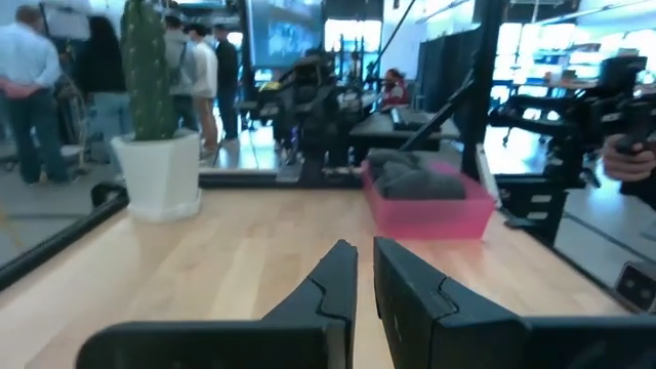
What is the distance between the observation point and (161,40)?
54.4cm

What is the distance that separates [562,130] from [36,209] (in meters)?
3.462

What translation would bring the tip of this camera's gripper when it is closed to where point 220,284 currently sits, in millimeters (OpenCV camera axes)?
(-148, 102, 306)

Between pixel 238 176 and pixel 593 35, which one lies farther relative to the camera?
pixel 593 35

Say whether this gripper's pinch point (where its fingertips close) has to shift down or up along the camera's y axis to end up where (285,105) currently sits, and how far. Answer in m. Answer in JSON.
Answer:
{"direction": "up", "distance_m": 0.160}

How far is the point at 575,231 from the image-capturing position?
8.105ft

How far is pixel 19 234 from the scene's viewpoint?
2256mm

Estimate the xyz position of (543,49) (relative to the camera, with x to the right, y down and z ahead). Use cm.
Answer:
(248.3, -161.5, 383.2)

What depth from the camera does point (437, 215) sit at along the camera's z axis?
20.50 inches

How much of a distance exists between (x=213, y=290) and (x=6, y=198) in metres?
3.618

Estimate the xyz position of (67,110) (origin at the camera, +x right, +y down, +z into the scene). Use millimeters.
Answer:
(-2598, -768, 3234)

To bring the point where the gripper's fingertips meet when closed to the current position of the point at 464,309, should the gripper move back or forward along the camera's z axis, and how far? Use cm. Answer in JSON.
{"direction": "back", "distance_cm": 4.9}

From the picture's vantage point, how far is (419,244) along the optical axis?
52.0cm

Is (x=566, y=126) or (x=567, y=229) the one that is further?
(x=567, y=229)

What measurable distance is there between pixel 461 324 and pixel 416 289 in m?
0.017

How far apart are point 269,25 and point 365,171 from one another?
762 millimetres

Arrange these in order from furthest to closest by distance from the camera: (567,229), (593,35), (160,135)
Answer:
(593,35) → (567,229) → (160,135)

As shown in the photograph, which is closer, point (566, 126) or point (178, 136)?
point (178, 136)

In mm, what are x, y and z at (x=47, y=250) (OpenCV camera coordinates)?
(-403, 89, 467)

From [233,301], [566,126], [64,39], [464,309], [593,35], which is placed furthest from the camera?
[593,35]

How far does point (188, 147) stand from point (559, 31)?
15.207ft

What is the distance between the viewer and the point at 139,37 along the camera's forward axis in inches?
20.34

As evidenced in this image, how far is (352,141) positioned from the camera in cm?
115.7

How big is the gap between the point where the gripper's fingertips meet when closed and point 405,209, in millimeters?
417

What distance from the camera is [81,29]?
9.469 ft

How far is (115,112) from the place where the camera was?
9.345 feet

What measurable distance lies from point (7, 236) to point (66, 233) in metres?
2.505
